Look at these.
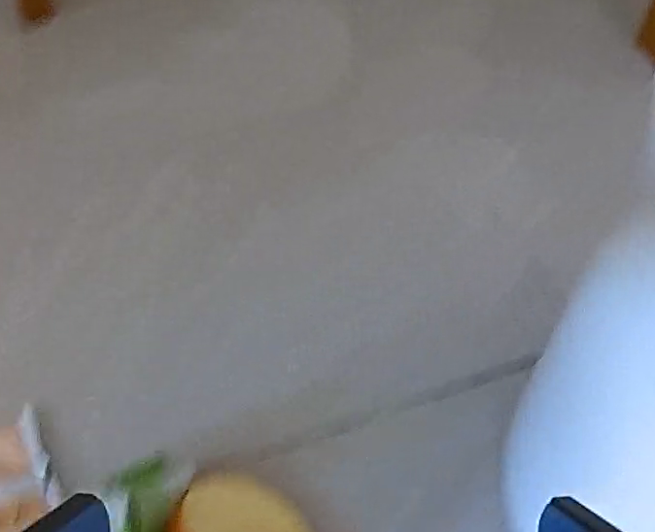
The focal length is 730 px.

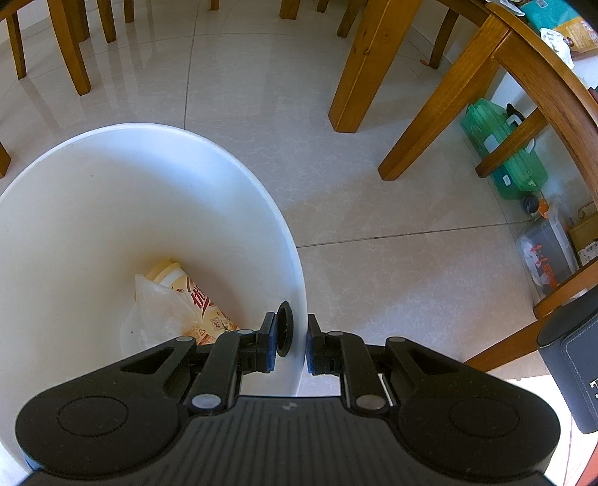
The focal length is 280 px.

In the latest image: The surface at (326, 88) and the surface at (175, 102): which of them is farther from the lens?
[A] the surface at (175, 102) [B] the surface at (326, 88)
[B] the surface at (326, 88)
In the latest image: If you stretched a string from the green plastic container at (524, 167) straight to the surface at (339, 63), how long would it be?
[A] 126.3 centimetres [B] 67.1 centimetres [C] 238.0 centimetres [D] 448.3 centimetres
[B] 67.1 centimetres
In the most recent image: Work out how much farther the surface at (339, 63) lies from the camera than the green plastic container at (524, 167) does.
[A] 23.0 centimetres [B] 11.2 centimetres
[B] 11.2 centimetres
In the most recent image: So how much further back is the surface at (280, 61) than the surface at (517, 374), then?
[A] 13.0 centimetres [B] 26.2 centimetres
[A] 13.0 centimetres
